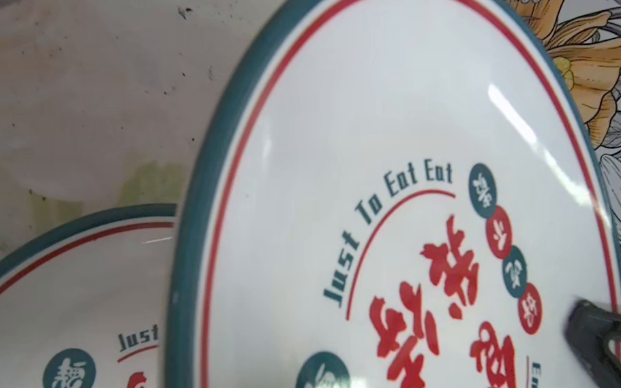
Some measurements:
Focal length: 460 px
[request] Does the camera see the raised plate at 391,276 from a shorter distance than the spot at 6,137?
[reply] Yes
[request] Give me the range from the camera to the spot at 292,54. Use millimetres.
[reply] 95 millimetres
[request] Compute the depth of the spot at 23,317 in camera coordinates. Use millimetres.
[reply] 157 millimetres
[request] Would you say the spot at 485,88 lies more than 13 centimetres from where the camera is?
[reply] Yes
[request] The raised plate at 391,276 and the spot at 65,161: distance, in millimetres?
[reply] 144 millimetres
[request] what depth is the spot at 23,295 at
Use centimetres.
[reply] 16 centimetres
